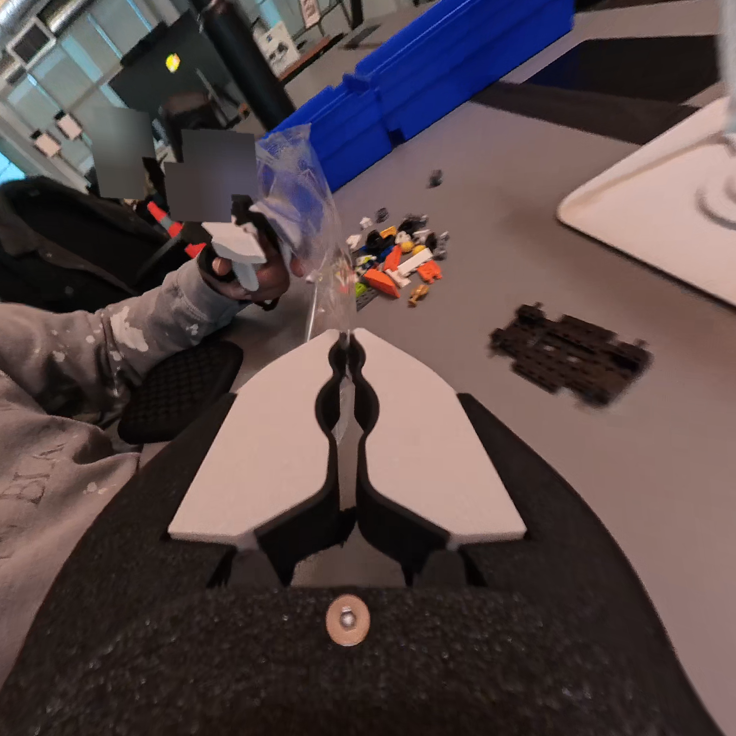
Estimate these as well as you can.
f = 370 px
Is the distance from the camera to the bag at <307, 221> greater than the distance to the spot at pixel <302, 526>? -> Yes.
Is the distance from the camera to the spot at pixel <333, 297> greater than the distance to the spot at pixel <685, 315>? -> No.
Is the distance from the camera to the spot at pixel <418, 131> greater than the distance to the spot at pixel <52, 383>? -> Yes.
